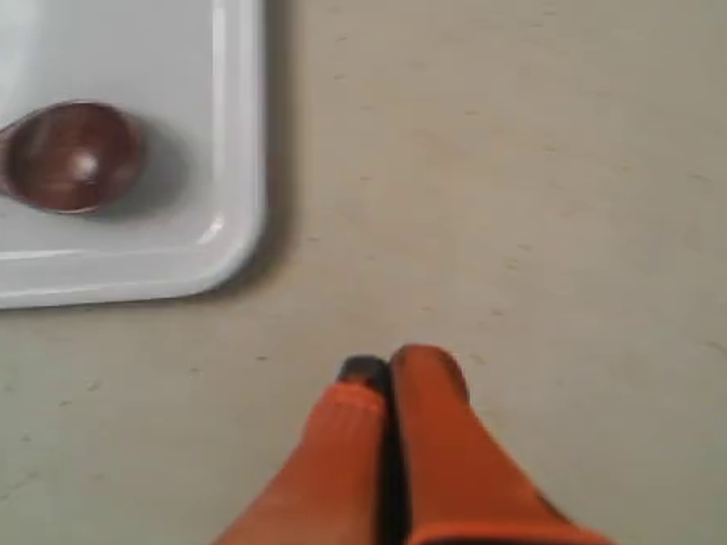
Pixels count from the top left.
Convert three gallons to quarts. 12 quarts
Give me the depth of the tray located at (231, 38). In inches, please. Close to 11.4 inches.
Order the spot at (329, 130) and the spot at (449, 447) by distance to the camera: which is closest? The spot at (449, 447) is closer.
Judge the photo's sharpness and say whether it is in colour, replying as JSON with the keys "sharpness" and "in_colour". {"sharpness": "soft and slightly blurry", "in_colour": true}
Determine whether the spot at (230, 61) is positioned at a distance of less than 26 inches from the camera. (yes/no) Yes
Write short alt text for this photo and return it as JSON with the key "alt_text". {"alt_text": "An orange gripper over a pale surface, with a dark reddish-brown spoon resting on a white tray at the upper left."}
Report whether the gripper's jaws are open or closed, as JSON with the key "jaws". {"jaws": "closed"}
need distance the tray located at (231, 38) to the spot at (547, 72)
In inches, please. Around 4.5 inches, point to point.
